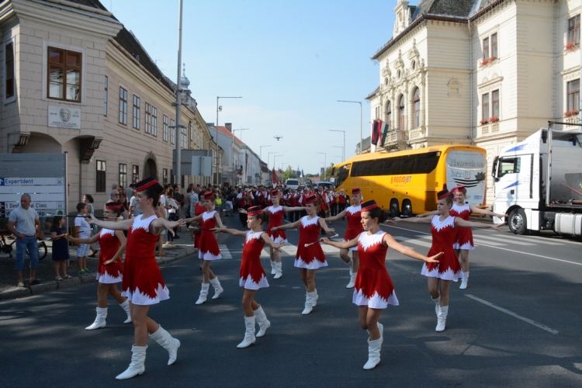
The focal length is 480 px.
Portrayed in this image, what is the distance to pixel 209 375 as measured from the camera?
4.79 metres

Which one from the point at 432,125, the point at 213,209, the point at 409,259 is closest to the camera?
the point at 213,209

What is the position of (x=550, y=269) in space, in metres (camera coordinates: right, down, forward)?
(5.83, 1.70, 10.74)

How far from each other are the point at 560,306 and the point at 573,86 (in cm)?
2750

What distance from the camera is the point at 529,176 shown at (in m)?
18.2

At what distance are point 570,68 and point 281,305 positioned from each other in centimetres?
2997

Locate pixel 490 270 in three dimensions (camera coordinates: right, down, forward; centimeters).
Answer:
(446, 171, 1072)

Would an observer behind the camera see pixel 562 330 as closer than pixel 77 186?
Yes

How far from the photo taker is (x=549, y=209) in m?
17.5

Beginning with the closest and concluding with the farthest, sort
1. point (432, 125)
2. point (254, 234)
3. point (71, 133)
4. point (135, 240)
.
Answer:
point (135, 240), point (254, 234), point (71, 133), point (432, 125)

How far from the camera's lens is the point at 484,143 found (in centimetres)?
3531

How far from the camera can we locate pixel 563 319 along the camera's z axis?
6754 mm

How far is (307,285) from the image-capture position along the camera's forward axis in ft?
24.5

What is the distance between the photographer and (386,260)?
12086 mm

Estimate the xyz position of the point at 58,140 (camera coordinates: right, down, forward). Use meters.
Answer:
(-8.13, -1.89, 16.72)

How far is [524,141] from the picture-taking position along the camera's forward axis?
1891cm

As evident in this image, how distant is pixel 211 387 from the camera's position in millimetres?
4488

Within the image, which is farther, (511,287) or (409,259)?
(409,259)

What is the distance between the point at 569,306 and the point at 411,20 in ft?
130

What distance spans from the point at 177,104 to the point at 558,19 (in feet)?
84.6

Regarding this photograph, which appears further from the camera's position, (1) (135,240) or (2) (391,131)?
(2) (391,131)

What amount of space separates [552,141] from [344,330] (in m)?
15.3

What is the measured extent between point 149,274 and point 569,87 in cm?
3261
